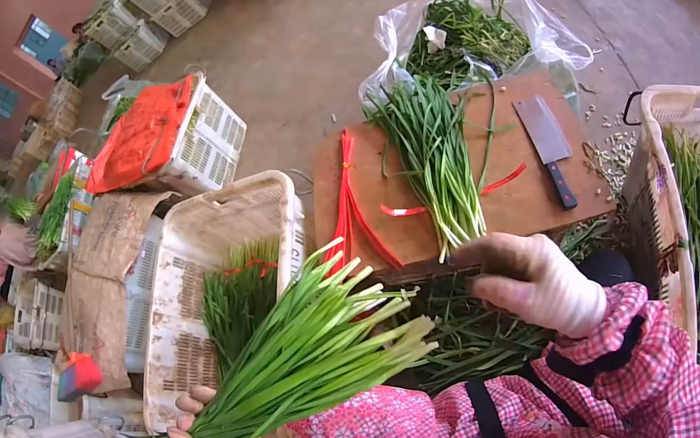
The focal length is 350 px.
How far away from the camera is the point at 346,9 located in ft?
5.782

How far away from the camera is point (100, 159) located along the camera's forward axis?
4.917ft

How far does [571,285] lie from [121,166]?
154.0cm

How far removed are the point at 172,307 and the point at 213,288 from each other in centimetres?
15.4

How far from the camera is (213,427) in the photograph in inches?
12.25

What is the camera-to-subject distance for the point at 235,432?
0.310 meters

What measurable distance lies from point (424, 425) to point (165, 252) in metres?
0.872

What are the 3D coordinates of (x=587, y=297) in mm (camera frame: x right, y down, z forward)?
(200, 63, 236)

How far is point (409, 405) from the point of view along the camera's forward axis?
49.4 cm

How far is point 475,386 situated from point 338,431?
9.65 inches

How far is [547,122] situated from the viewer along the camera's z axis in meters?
0.629

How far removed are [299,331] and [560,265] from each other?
0.262m

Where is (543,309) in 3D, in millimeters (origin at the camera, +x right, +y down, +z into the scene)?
(159, 72, 246)

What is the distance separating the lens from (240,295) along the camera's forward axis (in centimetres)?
100.1

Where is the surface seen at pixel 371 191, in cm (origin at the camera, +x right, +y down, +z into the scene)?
(4.6, -6.0, 75.2)

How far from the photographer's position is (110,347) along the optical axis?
0.962 meters

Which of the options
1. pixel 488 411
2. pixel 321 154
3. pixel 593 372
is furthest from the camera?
pixel 321 154

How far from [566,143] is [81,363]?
161.7 cm

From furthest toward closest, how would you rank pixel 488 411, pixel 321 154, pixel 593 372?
pixel 321 154 → pixel 488 411 → pixel 593 372

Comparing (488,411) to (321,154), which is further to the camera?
(321,154)

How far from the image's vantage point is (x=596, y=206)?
1.776ft
